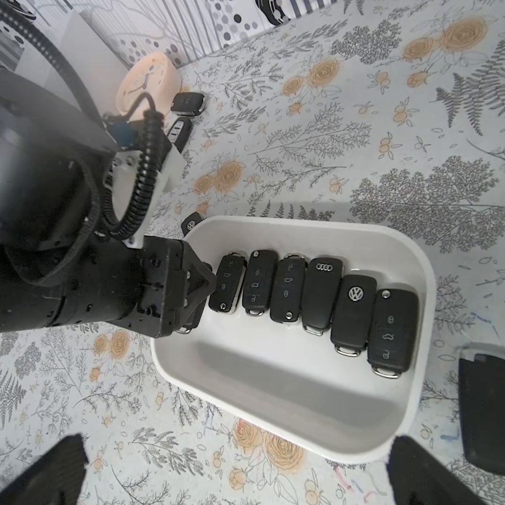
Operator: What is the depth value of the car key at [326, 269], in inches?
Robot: Approx. 11.8 inches.
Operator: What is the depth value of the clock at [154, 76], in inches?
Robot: Approx. 22.1 inches.
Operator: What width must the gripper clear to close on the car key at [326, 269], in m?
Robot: Approx. 0.031 meters.
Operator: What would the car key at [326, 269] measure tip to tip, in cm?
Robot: Approx. 6.9 centimeters.
